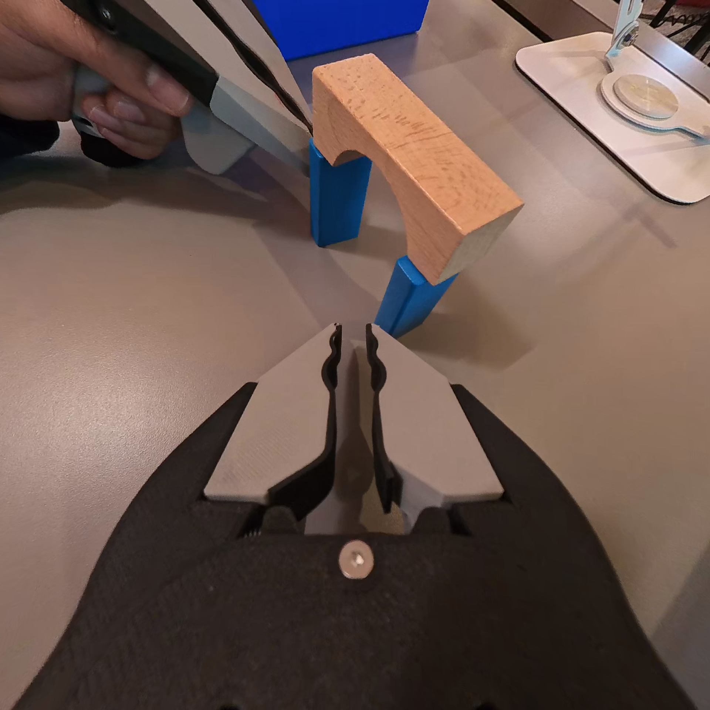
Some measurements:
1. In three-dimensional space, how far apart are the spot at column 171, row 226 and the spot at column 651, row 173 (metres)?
About 0.383 m.
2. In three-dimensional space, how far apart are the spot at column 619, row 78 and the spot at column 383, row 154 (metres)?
About 0.368 m.
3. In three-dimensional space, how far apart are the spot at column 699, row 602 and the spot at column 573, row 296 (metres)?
About 0.171 m.
